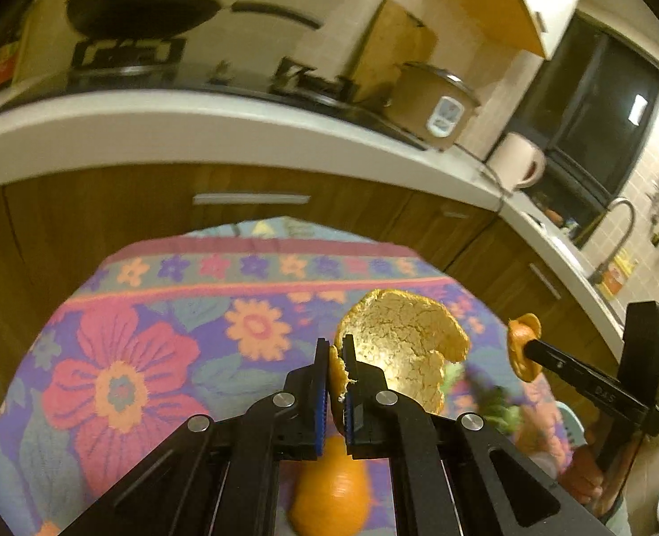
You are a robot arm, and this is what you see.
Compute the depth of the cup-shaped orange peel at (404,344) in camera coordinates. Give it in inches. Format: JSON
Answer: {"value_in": 4.8}
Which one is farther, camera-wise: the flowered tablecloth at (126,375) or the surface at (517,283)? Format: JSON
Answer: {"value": "surface at (517,283)"}
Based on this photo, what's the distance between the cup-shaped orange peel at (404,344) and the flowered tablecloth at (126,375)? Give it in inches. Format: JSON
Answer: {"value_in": 6.7}
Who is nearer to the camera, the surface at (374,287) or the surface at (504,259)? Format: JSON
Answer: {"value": "surface at (374,287)"}
